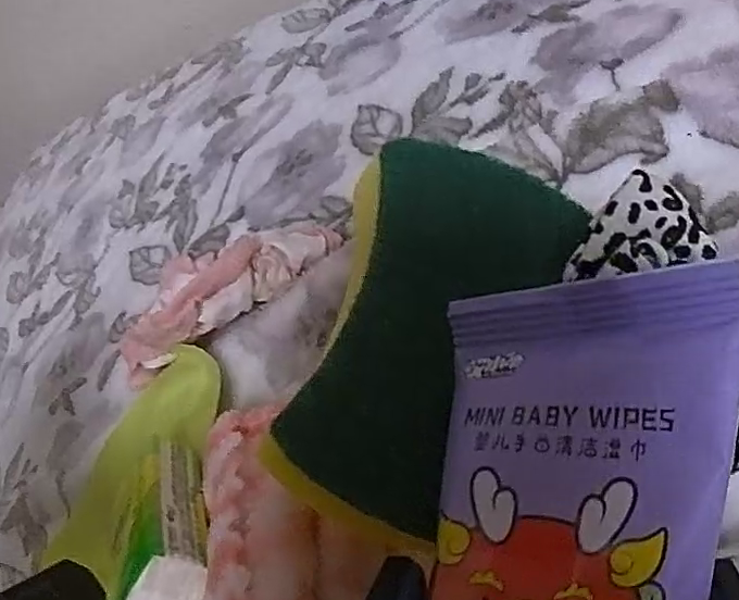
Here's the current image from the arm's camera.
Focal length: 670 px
the surface at (315,595) rearward offset from the surface at (715,416) ... 6.1 centimetres.
the surface at (441,42) distance from viewpoint ... 32.4 centimetres.
distance camera to the surface at (330,26) ... 41.1 centimetres.
